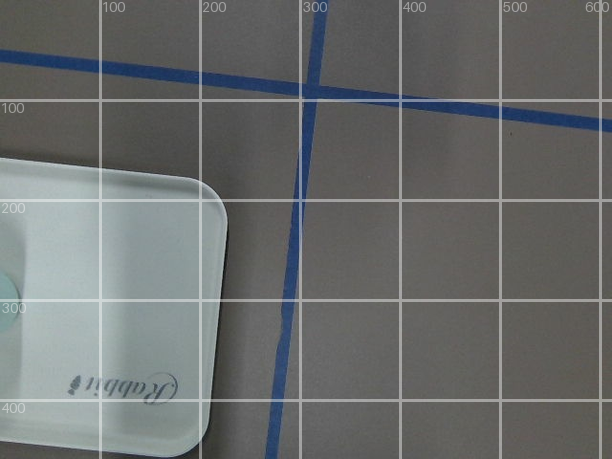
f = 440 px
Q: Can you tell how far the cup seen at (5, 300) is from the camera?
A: 36.3 centimeters
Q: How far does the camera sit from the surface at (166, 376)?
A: 36.4 centimeters
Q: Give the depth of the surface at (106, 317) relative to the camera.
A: 36.2 centimeters
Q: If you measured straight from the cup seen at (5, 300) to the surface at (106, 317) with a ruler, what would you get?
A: 8.5 centimeters
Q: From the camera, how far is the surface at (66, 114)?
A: 35.9 centimeters
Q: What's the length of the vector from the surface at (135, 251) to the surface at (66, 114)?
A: 12.5 centimeters
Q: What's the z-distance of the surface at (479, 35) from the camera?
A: 35.2 centimeters
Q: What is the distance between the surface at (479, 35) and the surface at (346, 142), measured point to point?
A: 13.6 centimeters
